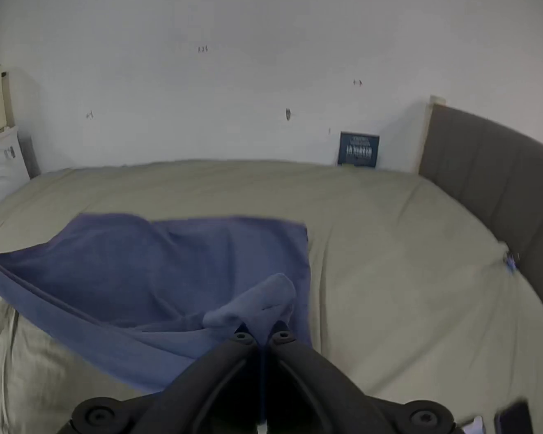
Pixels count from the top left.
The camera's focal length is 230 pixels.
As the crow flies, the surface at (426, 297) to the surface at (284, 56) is 0.89 metres.
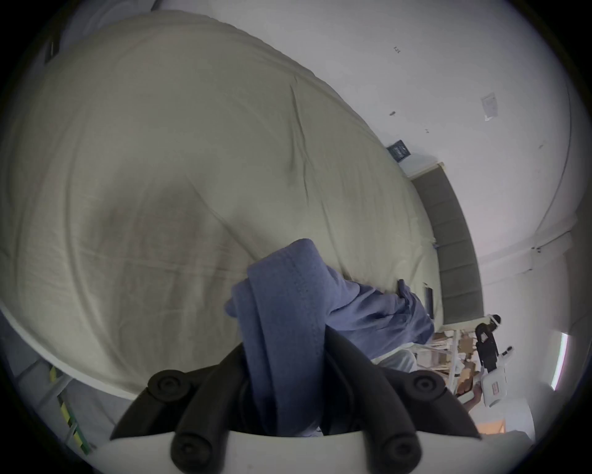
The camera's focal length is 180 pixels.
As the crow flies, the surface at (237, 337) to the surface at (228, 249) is 0.10 metres.
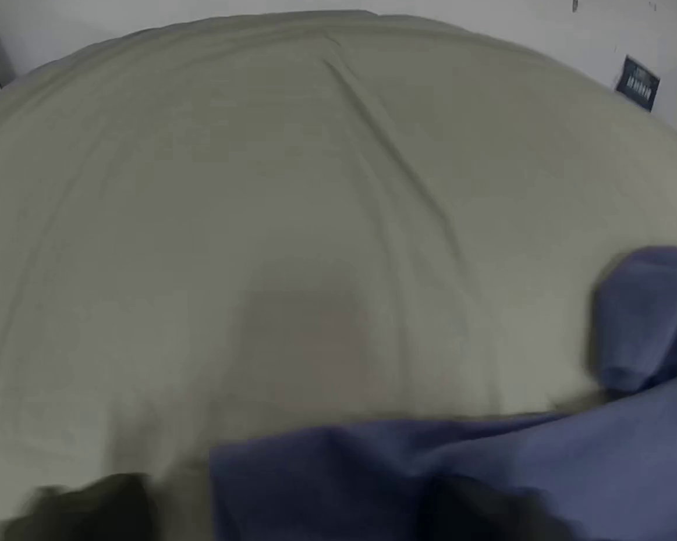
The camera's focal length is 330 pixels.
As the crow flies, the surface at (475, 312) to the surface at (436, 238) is 0.05 metres.
